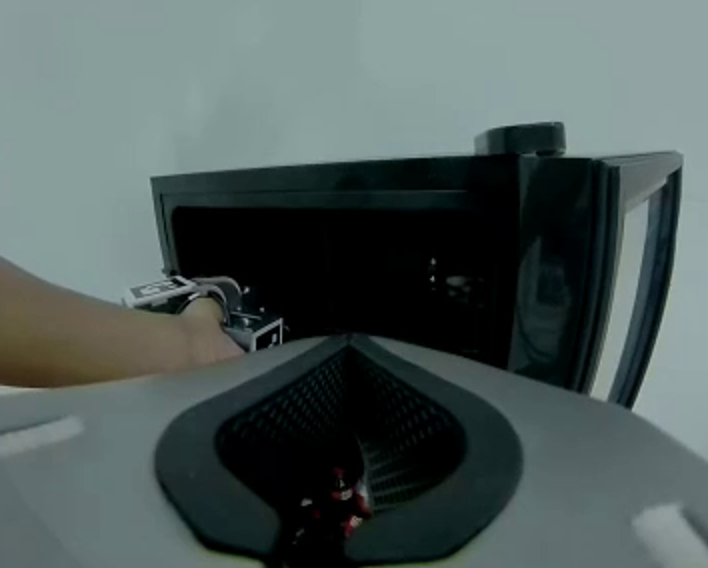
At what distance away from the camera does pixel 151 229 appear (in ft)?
2.741

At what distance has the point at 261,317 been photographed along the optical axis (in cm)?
29.2

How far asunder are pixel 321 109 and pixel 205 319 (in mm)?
512

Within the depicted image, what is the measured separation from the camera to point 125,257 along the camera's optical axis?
79.1 cm

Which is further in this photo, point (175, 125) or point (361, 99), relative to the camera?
point (175, 125)

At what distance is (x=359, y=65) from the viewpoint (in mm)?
495

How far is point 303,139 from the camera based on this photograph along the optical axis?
615mm

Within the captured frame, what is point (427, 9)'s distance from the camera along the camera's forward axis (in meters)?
0.394

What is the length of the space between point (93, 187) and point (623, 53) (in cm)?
124.8

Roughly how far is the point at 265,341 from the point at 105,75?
3.042ft

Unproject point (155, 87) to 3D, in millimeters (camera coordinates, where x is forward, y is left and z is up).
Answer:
(710, 642, 577)

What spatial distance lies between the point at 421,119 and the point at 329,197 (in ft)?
1.319

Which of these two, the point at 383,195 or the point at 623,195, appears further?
the point at 383,195

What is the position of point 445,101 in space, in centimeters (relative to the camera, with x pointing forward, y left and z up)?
(46.6, -17.0, 32.6)

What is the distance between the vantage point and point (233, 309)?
11.68 inches

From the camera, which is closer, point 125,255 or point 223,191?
point 223,191

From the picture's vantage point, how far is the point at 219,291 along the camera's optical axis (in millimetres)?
283
